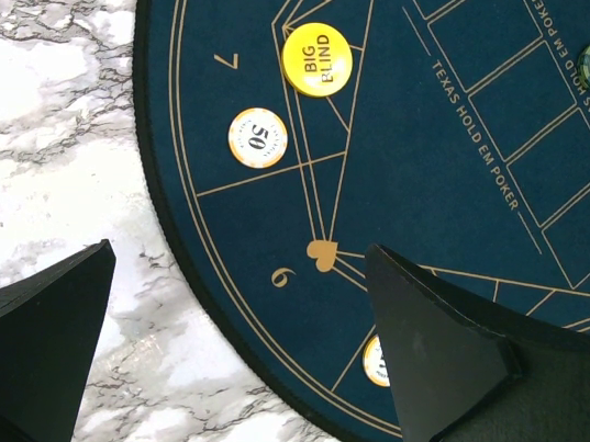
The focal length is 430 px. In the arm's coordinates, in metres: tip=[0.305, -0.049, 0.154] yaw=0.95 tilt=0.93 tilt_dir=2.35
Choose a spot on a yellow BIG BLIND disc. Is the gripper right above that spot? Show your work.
Yellow BIG BLIND disc: pixel (318, 59)
Where the gripper would land: (200, 237)
Error right in the picture: about 0.079 m
Error up in the picture: about 0.122 m
Picture right, in the arm's axes = (cos(yaw), sin(yaw)) = (cos(0.95), sin(0.95)) = (0.582, 0.813)
Picture up, in the arm's axes = (-sin(yaw), cos(yaw)) = (-0.813, 0.582)
Move = error right * picture right + error up * picture up = 0.079 * (0.582, 0.813) + 0.122 * (-0.813, 0.582) = (-0.053, 0.135) m
Goal = tip + move = (0.305, -0.049) + (-0.053, 0.135) = (0.252, 0.086) m
Distance to move = sqrt((-0.053)^2 + 0.135^2) = 0.145 m
Lined up (within 0.02 m)? 0.145 >= 0.02, so no
